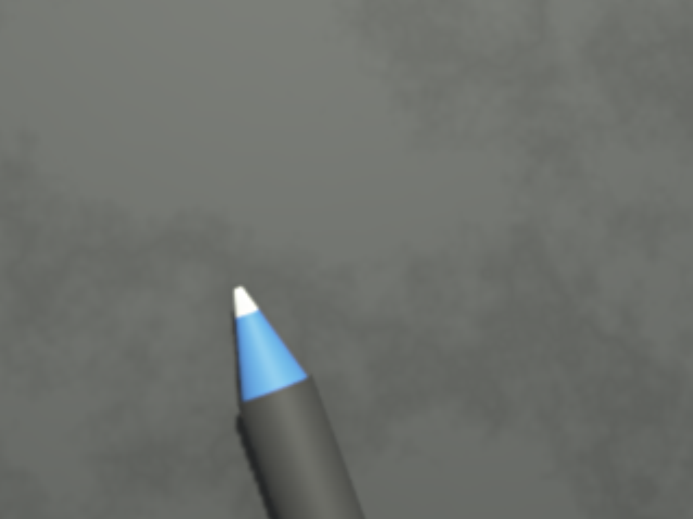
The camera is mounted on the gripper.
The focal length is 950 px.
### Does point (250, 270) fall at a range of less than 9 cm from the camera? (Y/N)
N

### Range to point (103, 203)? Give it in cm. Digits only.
13.3

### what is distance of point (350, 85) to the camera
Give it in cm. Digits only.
13.8

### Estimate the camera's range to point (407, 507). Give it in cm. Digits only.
13.2

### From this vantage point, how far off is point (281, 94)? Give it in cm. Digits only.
13.7

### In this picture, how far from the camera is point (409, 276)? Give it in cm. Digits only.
13.6

